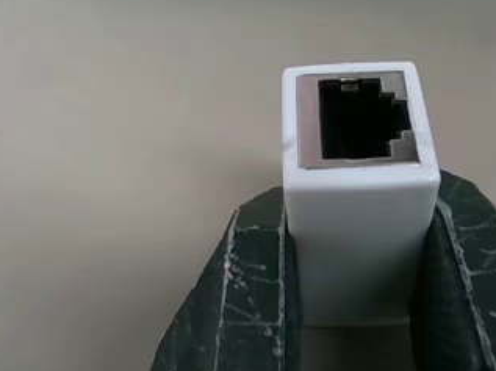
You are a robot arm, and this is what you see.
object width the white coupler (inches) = 0.7
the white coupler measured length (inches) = 1.4
